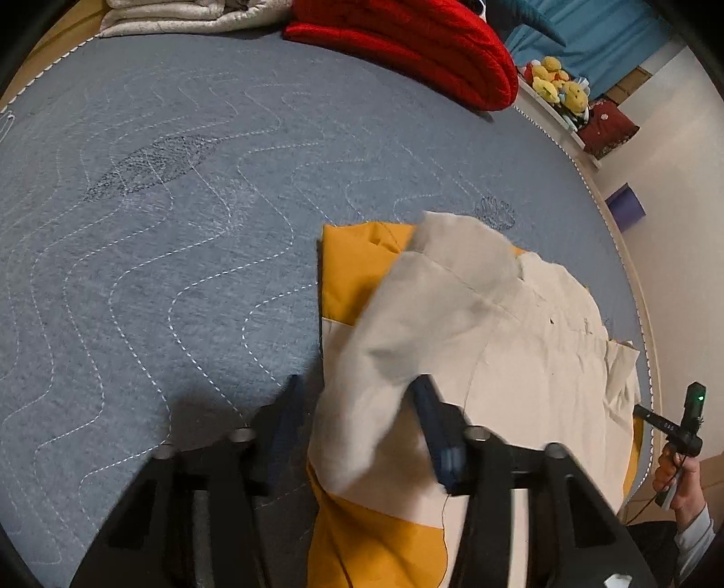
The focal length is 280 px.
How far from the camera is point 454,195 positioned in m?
0.313

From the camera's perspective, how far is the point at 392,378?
4.88 inches

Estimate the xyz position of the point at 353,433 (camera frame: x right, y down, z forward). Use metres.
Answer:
(-0.003, 0.056, 0.113)

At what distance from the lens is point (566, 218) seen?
1.674 ft

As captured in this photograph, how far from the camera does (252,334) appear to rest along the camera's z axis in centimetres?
16.2

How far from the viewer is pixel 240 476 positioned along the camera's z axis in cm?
5.8

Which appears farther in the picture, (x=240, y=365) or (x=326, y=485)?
(x=240, y=365)

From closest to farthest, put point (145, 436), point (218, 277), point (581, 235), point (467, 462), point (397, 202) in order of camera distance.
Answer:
point (467, 462) < point (145, 436) < point (218, 277) < point (397, 202) < point (581, 235)

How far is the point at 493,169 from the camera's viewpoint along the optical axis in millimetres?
410

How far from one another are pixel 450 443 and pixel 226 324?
0.465ft

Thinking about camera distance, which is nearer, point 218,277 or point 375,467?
point 375,467

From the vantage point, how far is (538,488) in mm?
55

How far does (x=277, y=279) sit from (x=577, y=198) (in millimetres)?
1024

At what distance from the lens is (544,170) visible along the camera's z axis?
600 mm

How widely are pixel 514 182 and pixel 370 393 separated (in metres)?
0.503

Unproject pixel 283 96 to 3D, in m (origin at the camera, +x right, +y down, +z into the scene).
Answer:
(-0.099, -0.269, 0.269)

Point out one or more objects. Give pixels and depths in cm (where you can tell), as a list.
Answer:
- grey quilted mat (158, 253): 15.2 cm
- red folded blanket (407, 40)

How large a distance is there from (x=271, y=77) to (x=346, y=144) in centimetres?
18.9
